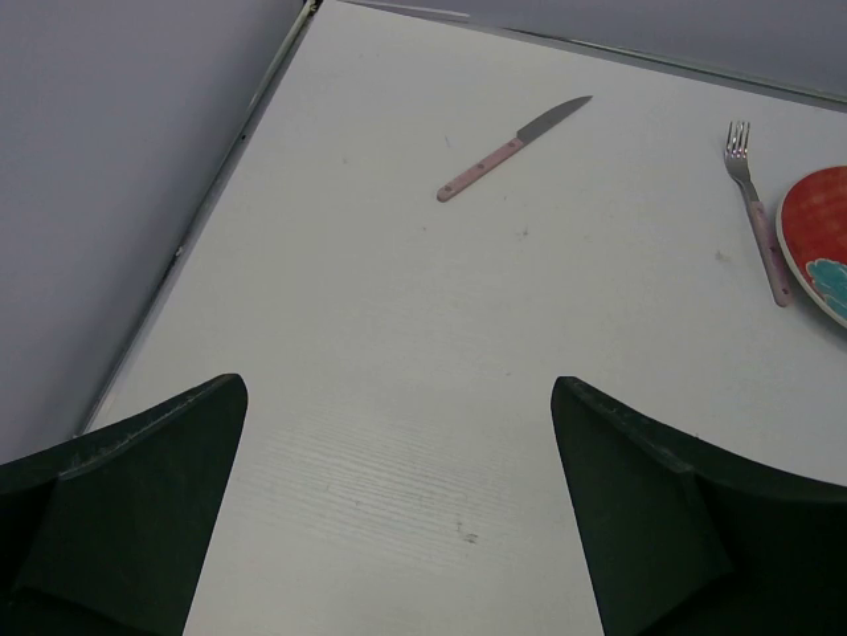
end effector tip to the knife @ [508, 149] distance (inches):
17.3
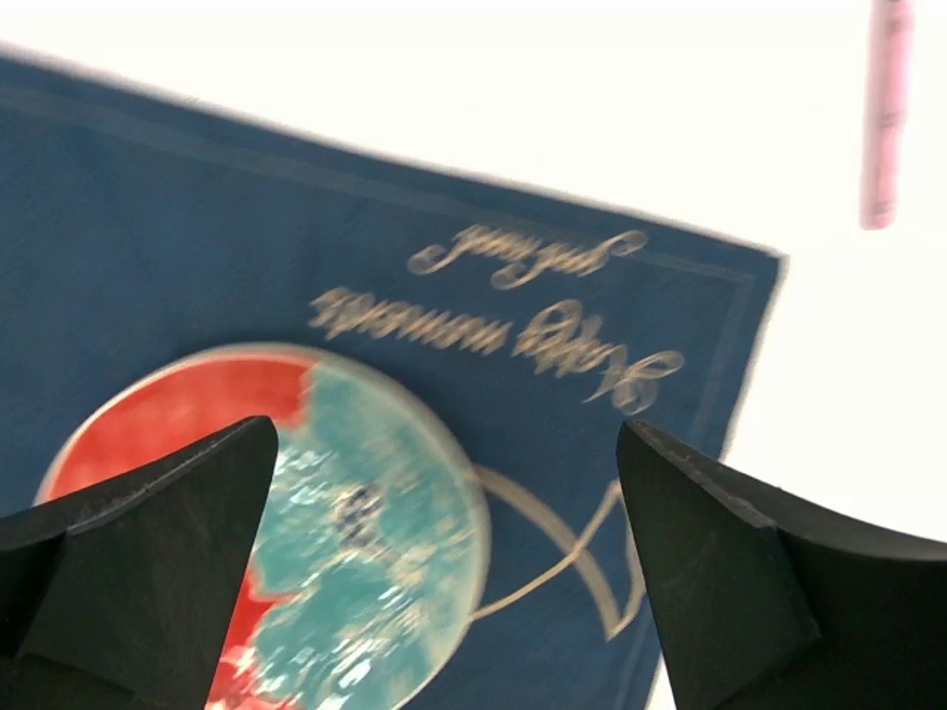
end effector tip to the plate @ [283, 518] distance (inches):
7.3
